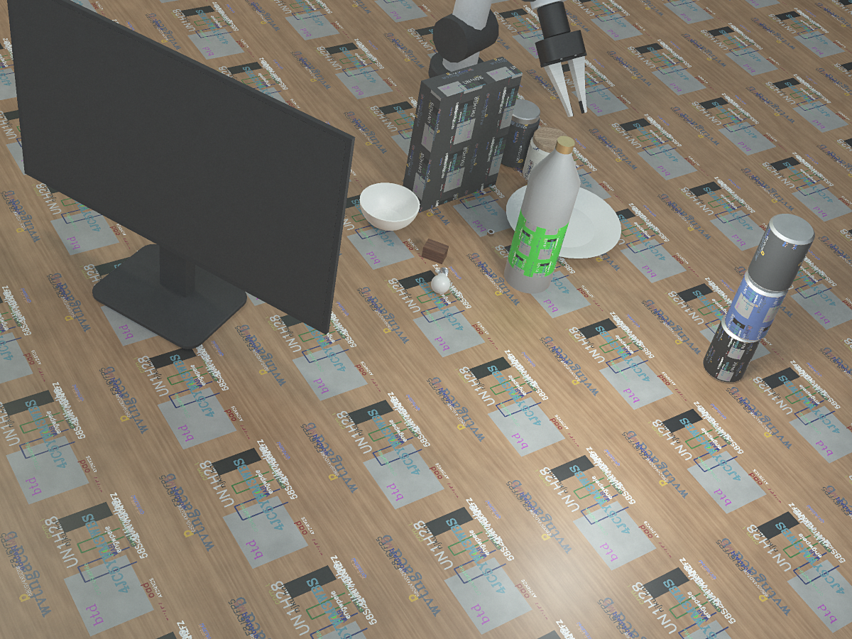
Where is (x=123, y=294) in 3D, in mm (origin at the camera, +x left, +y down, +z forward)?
(509, -42, 2036)

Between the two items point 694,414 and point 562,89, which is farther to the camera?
point 562,89

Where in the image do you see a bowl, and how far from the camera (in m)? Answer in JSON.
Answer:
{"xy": [389, 206], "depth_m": 2.309}

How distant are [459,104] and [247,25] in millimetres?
739

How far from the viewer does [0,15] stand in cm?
257.6

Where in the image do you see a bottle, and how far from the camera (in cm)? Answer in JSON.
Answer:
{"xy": [543, 220], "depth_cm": 208.6}

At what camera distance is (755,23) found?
10.009 ft

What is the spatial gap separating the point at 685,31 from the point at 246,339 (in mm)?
1524

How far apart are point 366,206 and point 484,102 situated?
0.963ft

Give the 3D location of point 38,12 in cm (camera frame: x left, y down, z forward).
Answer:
(58.0, -46.0, 181.4)

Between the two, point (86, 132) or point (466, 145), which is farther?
point (466, 145)

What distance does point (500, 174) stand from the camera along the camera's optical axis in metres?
2.447

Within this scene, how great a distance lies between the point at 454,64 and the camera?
2.608 meters

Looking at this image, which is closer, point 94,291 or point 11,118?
point 94,291

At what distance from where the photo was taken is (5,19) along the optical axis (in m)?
2.569

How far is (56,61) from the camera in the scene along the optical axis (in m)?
1.857

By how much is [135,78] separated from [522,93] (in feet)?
3.599

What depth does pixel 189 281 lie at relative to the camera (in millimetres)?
2039

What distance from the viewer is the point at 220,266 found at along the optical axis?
1.940 metres
